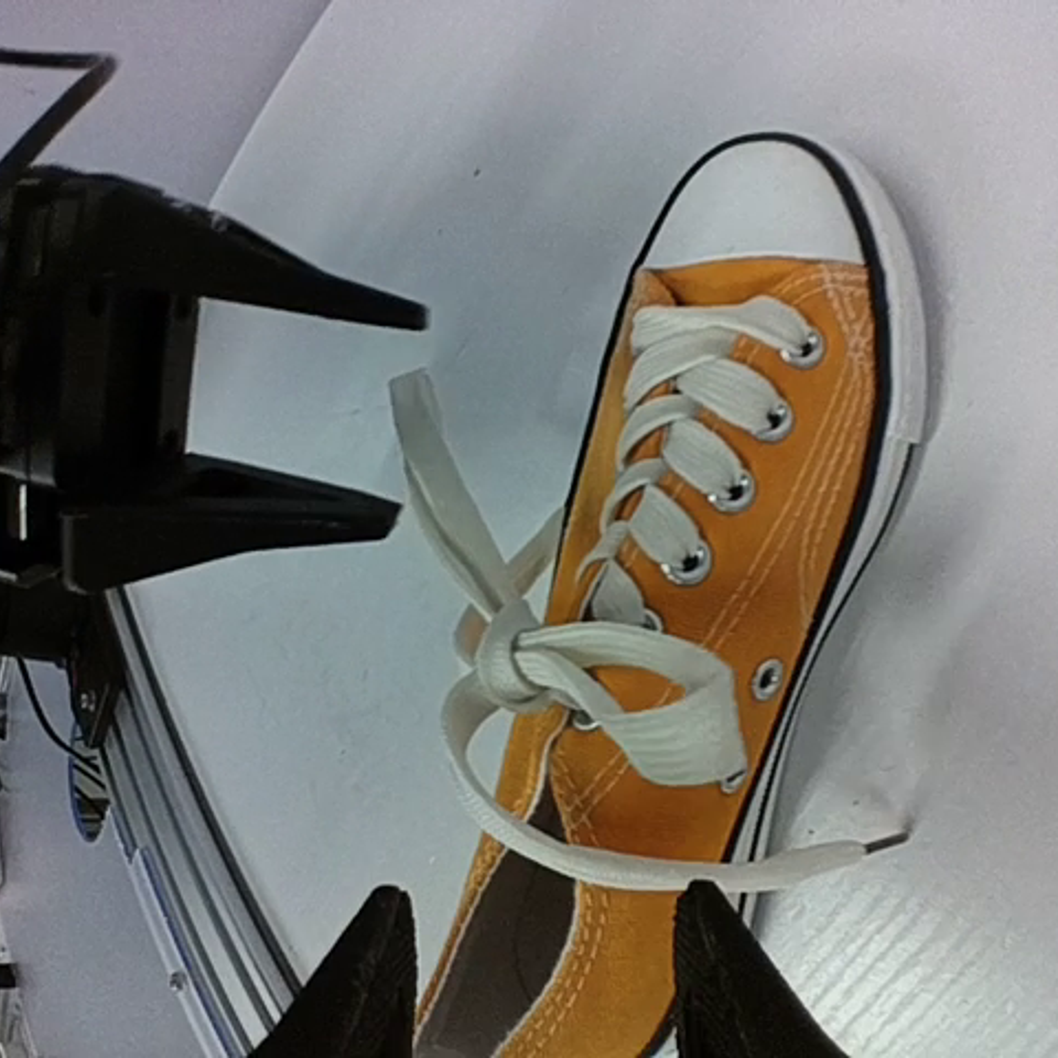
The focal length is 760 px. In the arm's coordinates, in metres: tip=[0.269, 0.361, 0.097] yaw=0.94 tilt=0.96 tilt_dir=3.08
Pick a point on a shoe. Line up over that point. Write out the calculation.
Shoe: pixel (761, 530)
Where the gripper would land: (775, 844)
Offset right in the image ~ 0.011 m
Offset up in the image ~ 0.063 m
Image right, in the arm's axes = (cos(yaw), sin(yaw)) = (cos(0.94), sin(0.94)) = (0.590, 0.808)
Image up, in the arm's axes = (-sin(yaw), cos(yaw)) = (-0.808, 0.590)
Move = offset right * image right + offset up * image up = 0.011 * (0.590, 0.808) + 0.063 * (-0.808, 0.590) = (-0.044, 0.046) m
New position = tip + move = (0.269, 0.361) + (-0.044, 0.046) = (0.225, 0.407) m
Length of the move = sqrt((-0.044)**2 + 0.046**2) = 0.064 m
Lined up to begin with (within 0.02 m)? 0.064 >= 0.02, so no
